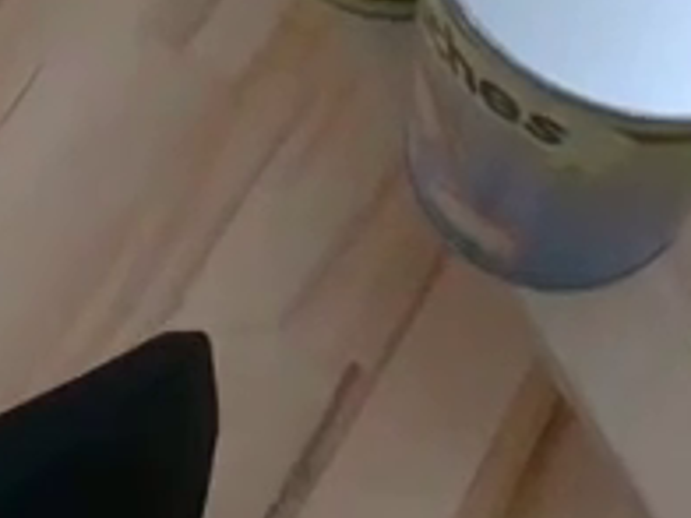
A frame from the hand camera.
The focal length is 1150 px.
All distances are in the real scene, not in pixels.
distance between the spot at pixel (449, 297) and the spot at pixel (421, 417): 0.04 m
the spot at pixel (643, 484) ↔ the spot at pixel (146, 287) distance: 0.21 m
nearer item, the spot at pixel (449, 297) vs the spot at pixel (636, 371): the spot at pixel (636, 371)
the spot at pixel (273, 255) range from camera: 0.40 m
